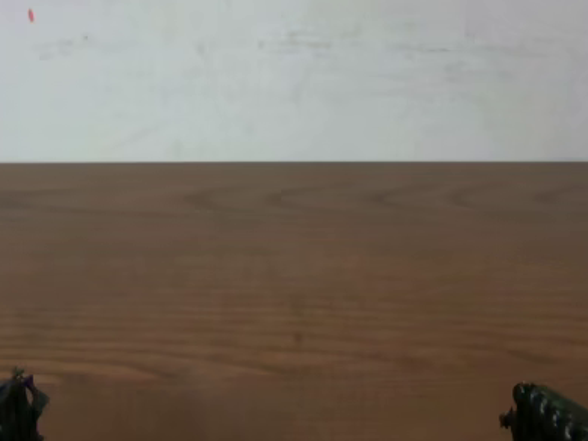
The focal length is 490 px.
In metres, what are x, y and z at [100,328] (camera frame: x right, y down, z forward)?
(-0.138, 0.077, 0.345)

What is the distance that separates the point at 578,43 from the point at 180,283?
0.55 m

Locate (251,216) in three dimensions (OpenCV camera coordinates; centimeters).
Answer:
(-4.3, -0.4, 49.4)

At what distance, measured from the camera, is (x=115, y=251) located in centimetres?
42.8

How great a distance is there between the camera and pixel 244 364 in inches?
12.73

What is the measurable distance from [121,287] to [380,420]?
0.22 metres

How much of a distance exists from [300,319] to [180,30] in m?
0.33

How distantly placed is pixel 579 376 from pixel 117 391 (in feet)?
1.00

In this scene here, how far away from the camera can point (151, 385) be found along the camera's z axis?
30.4cm

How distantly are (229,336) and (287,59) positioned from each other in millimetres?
326

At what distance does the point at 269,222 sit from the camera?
1.599 ft

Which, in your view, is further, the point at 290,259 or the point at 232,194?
the point at 232,194

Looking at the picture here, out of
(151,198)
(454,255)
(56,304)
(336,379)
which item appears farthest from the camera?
(151,198)

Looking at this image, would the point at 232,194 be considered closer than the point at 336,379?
No

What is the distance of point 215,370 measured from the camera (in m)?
0.32

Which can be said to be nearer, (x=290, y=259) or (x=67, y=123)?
(x=290, y=259)

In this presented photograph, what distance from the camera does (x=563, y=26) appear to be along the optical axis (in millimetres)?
584

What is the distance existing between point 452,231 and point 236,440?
1.020 feet

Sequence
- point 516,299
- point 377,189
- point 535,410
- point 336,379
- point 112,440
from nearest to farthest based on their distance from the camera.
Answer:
point 535,410, point 112,440, point 336,379, point 516,299, point 377,189

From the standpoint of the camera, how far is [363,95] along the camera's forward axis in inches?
22.77

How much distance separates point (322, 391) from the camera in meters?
0.31

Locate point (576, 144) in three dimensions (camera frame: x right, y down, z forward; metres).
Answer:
(0.380, -0.103, 0.667)

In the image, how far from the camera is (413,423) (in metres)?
0.29
